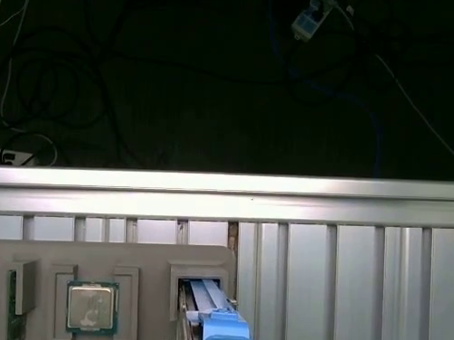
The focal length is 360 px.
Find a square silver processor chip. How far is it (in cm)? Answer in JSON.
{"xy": [91, 301], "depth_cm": 25.6}
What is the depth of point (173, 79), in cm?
109.2
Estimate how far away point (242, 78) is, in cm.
109.8
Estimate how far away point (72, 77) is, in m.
1.089
